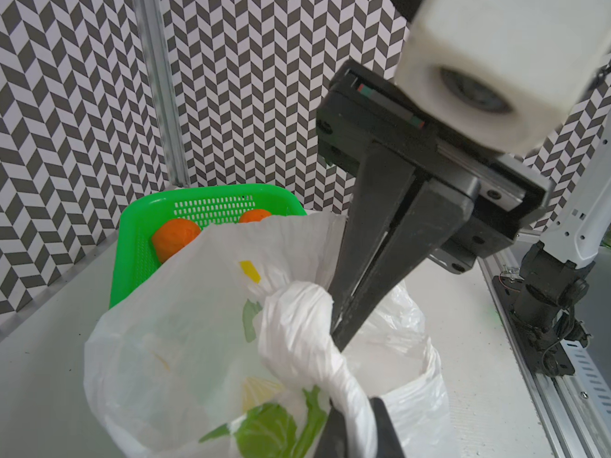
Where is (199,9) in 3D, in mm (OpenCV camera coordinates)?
(-191, -381, 607)

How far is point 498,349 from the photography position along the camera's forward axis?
0.44 metres

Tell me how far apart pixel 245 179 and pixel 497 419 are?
0.66m

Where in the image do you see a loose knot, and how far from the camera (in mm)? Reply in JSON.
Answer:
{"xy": [305, 323], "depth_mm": 99}

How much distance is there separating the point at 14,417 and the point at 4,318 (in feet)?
0.46

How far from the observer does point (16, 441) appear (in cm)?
34.8

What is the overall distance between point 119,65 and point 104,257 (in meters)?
0.31

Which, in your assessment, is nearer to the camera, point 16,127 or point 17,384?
point 17,384

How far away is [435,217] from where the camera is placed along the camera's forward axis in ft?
0.36

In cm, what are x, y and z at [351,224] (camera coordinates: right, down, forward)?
(1.9, -0.1, 11.8)

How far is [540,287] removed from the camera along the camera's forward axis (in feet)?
1.35

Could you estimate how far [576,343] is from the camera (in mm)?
448

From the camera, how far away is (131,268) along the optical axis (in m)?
0.40

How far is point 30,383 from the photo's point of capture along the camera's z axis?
0.39 m

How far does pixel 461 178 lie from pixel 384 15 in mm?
559

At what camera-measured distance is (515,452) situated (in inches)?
13.16

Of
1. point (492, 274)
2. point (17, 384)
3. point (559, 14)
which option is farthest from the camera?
point (492, 274)

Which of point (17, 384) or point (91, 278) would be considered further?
point (91, 278)
